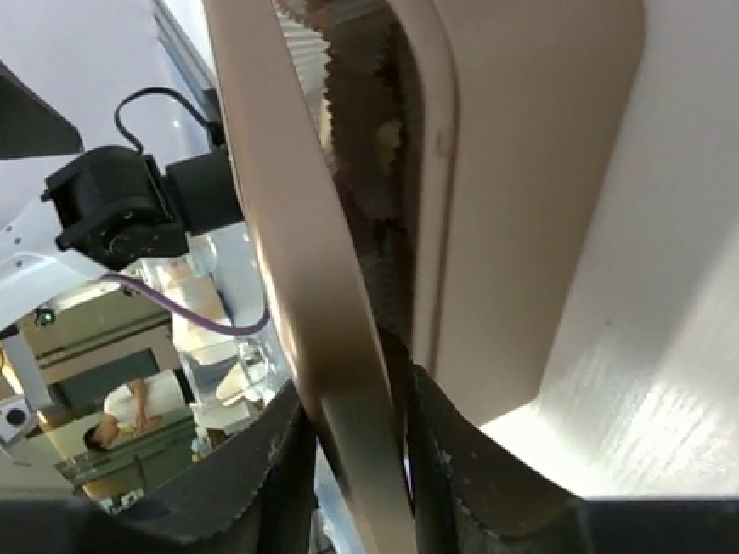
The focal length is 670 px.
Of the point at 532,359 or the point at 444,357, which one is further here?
the point at 532,359

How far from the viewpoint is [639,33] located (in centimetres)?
15.5

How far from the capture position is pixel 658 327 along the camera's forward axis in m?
0.18

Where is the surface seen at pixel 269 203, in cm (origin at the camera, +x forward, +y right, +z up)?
(10.7, -1.6, 1.2)

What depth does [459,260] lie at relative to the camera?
0.572ft

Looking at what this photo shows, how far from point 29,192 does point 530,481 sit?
0.88m

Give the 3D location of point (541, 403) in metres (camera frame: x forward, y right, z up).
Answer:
(0.255, 0.066, -0.049)

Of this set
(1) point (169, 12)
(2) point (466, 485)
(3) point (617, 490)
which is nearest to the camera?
(2) point (466, 485)

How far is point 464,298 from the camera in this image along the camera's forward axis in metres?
0.19

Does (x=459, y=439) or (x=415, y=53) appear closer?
(x=459, y=439)

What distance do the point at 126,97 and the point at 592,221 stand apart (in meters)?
0.74

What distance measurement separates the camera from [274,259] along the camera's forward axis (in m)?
0.10

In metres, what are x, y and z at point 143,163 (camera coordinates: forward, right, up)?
(0.527, -0.179, 0.089)

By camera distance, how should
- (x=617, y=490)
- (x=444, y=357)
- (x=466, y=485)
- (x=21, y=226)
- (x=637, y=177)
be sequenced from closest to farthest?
(x=466, y=485)
(x=637, y=177)
(x=444, y=357)
(x=617, y=490)
(x=21, y=226)

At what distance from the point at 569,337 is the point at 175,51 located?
0.61 meters

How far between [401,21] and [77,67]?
2.385ft

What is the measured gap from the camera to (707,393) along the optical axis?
174 mm

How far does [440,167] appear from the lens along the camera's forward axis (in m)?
0.15

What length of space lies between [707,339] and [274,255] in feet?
0.40

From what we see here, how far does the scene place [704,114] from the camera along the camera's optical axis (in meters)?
0.15

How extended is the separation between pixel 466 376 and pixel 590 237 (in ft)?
0.19

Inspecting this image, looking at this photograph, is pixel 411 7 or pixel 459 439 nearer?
pixel 459 439

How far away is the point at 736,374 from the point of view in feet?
0.54
